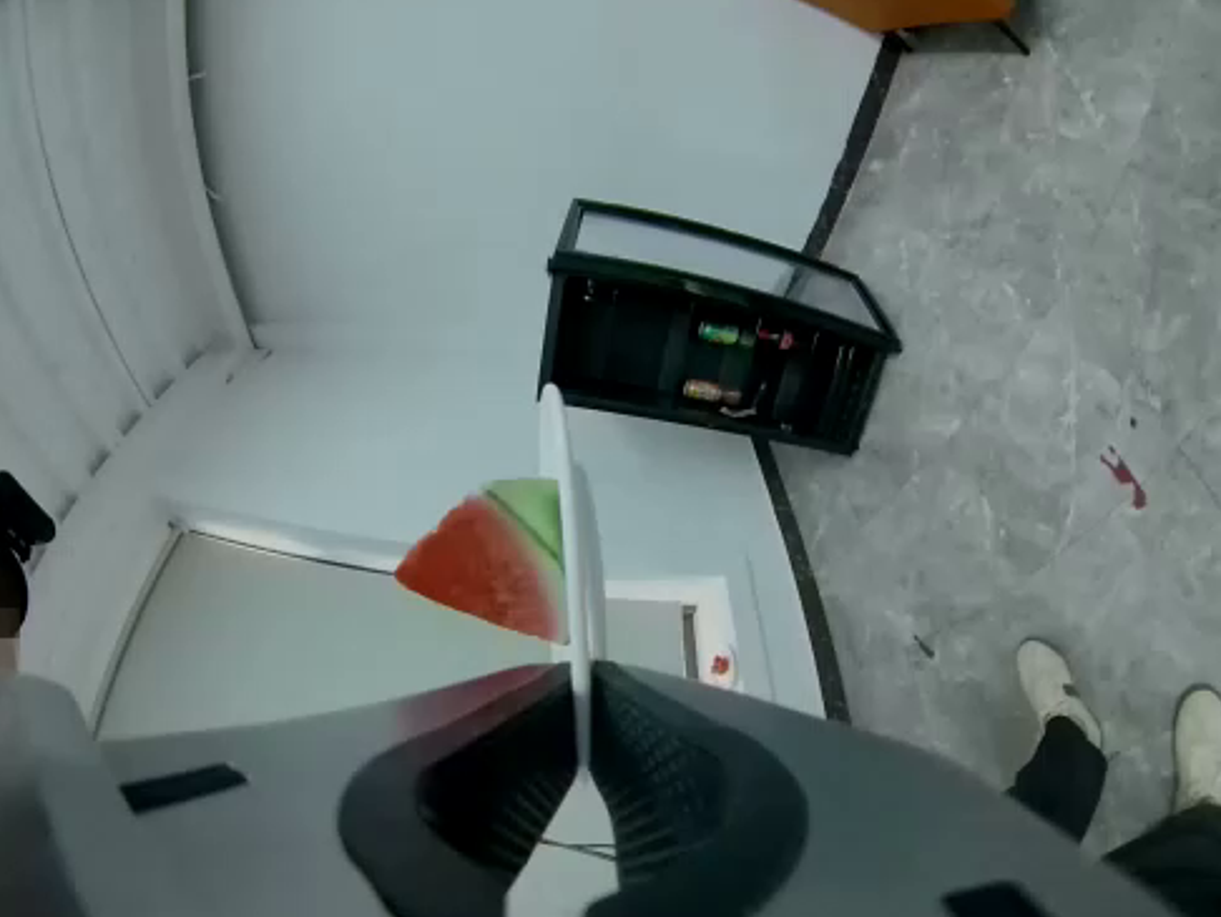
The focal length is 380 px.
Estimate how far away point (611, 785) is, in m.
0.093
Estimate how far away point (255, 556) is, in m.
1.112
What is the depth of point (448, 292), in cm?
152.6
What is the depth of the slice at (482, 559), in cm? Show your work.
Physical size ≈ 4.0 cm
Endpoints: (482, 488), (482, 619)
Size in the image = 619 - 488 = 131 px
Distance from the camera = focal length * physical size / size in the image = 380 * 4.0 / 131 = 11.6 cm
